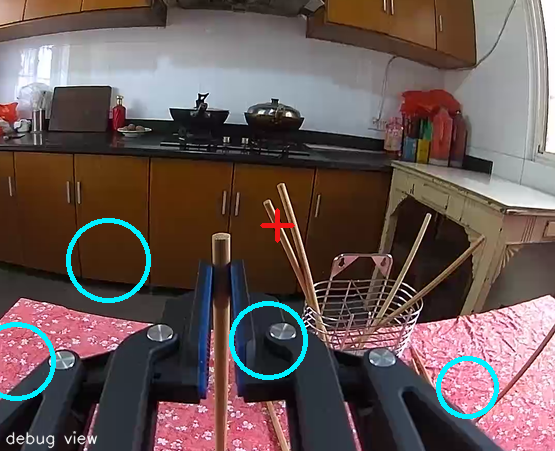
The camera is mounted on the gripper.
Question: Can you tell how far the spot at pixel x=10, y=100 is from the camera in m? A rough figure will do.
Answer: 1.5

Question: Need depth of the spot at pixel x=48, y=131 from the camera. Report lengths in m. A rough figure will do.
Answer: 1.5

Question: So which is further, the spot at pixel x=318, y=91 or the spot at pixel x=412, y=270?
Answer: spot at pixel x=318, y=91

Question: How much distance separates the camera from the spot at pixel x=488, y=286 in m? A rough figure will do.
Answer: 0.8

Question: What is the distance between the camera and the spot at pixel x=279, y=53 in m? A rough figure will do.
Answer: 1.7

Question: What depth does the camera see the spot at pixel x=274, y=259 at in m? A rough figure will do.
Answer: 1.6

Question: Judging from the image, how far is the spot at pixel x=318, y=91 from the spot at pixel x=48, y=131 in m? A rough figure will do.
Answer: 1.7

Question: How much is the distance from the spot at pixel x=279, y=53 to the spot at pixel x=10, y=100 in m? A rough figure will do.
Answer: 1.9

